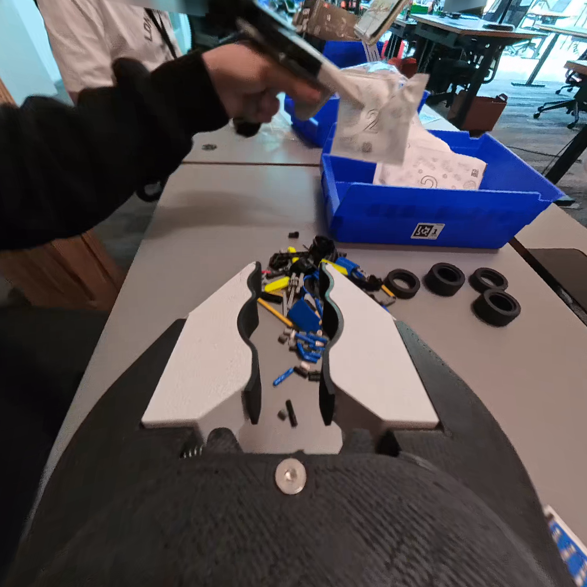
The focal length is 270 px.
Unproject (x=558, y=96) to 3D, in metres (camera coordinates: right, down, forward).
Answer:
(3.931, -2.941, 4.023)

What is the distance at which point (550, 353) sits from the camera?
1.037 feet

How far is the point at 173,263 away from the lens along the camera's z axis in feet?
1.20

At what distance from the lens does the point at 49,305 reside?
0.78 m

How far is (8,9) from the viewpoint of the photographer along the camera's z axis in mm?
2329

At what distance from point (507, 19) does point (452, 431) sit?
4.06 metres

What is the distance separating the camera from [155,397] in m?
0.07

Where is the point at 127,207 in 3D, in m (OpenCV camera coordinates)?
(-0.995, -0.512, 1.577)

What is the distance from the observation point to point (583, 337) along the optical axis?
334 mm

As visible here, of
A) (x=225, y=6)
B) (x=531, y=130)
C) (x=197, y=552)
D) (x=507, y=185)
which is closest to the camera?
(x=197, y=552)

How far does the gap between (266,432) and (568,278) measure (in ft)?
1.57

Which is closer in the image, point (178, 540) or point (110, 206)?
point (178, 540)

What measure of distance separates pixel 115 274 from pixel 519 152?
3.51 meters

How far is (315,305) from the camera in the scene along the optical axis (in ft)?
1.04

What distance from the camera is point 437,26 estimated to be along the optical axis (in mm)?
2412

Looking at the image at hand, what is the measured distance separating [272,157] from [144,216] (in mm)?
1260

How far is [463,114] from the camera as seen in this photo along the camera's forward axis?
104.98 inches

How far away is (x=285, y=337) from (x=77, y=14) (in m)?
1.12

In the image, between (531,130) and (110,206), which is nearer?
(110,206)

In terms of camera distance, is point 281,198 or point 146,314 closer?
point 146,314

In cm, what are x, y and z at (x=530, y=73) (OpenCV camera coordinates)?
(404.7, -378.0, 460.8)

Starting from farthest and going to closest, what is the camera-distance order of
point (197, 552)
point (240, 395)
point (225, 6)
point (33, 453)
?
point (225, 6) > point (33, 453) > point (240, 395) > point (197, 552)

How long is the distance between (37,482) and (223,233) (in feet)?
1.07
